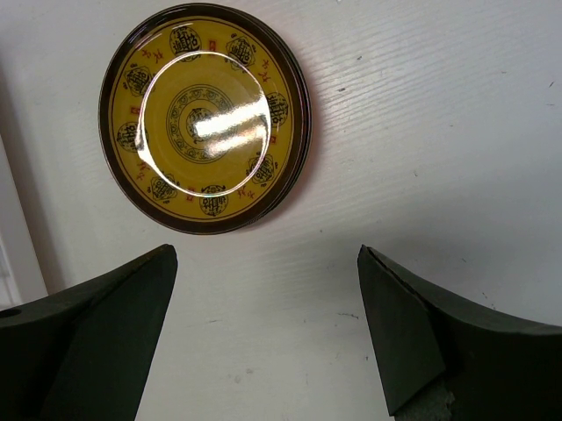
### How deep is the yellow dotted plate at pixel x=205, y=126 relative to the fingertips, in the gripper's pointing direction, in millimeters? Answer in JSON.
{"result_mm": 122}

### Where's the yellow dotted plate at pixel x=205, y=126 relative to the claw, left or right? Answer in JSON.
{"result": "left"}

